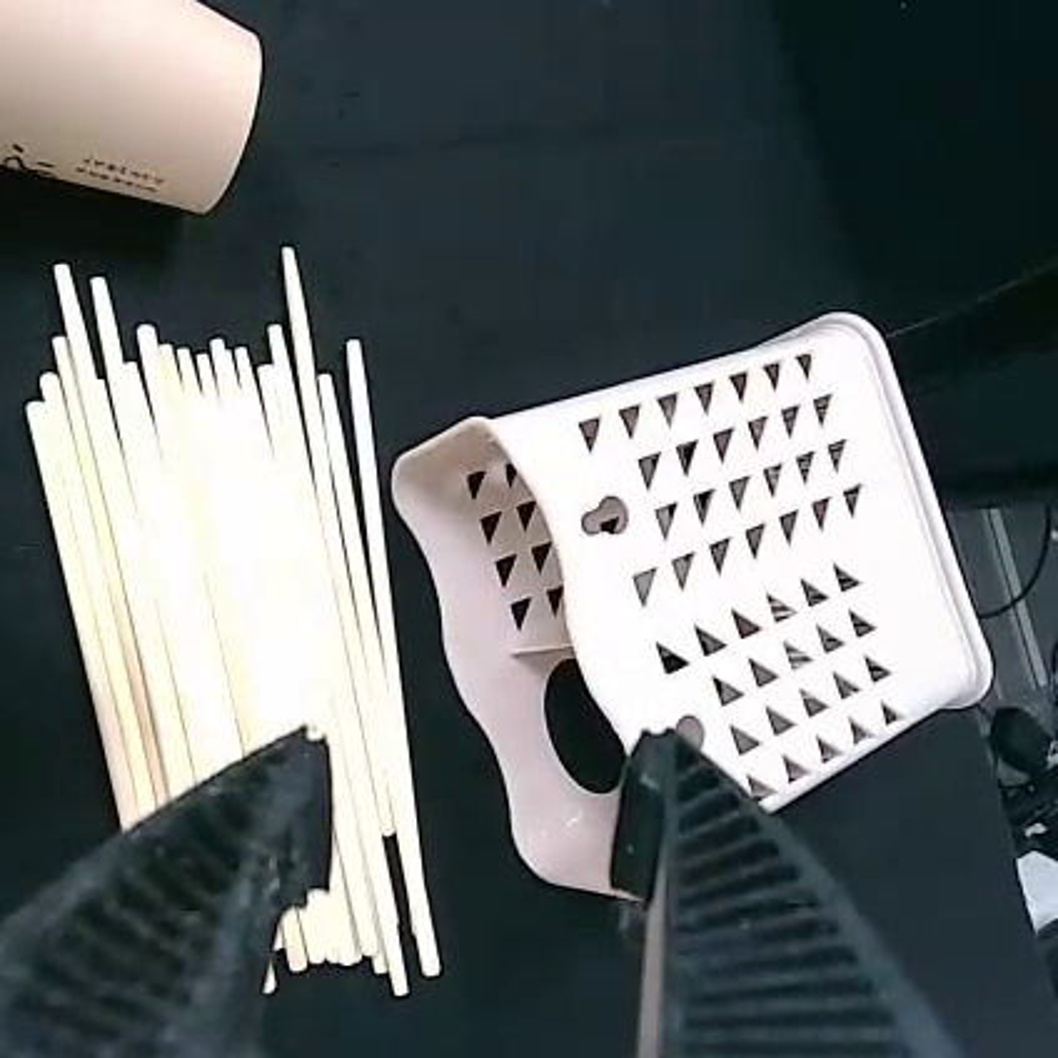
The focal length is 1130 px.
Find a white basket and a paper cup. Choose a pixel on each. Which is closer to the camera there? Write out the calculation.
White basket: at (714, 535), depth ~ 33.6 cm
Paper cup: at (128, 98), depth ~ 30.2 cm
Depths: 30.2 < 33.6
Closer to the camera: paper cup
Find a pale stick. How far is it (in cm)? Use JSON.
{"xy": [405, 809], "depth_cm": 35.8}
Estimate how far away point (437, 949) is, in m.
0.36
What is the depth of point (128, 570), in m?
0.33
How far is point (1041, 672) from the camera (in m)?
1.30
